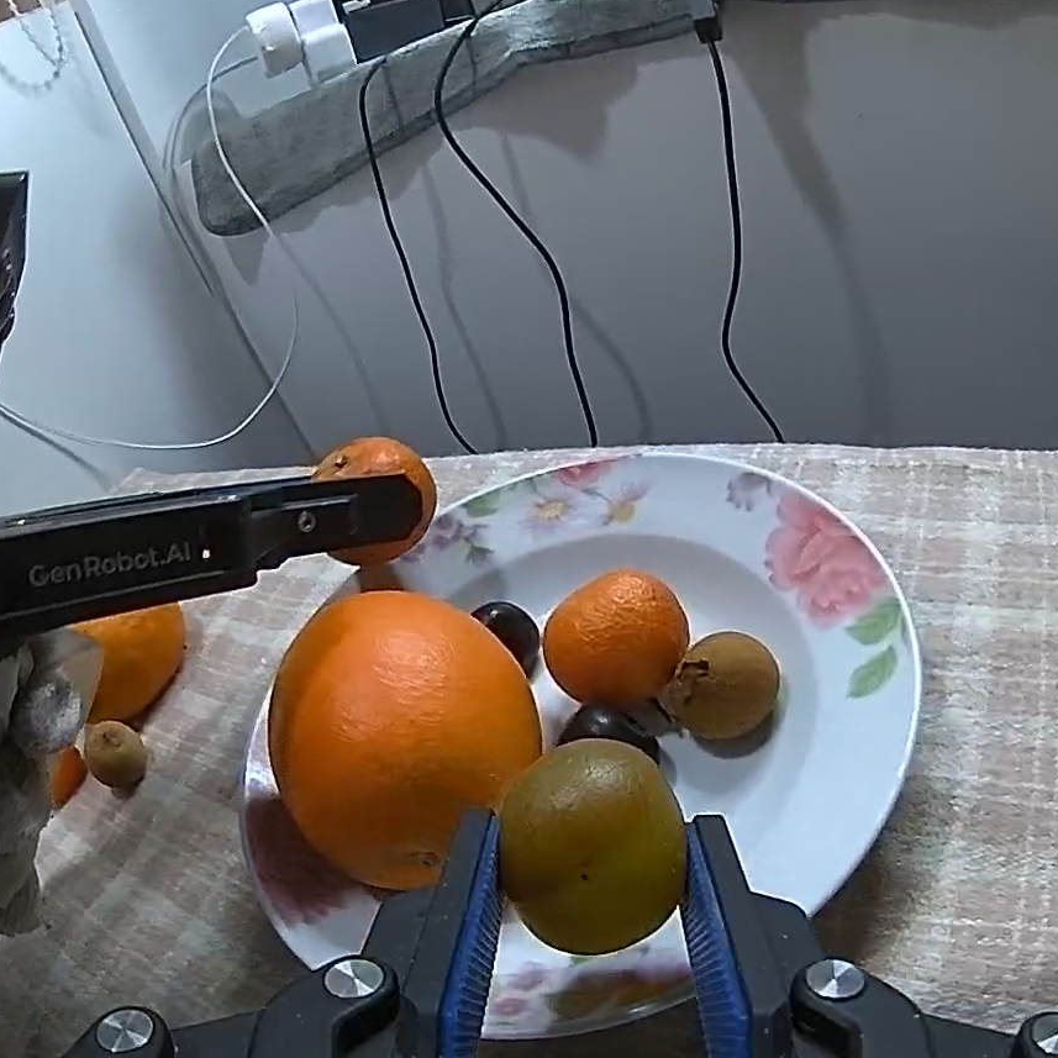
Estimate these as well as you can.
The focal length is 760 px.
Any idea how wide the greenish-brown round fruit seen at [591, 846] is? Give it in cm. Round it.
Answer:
3
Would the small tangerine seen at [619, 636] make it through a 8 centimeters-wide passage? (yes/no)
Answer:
yes
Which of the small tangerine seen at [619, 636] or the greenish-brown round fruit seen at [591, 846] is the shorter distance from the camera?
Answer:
greenish-brown round fruit
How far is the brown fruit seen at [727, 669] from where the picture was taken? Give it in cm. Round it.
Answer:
18
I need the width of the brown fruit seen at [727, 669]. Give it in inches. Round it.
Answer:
1
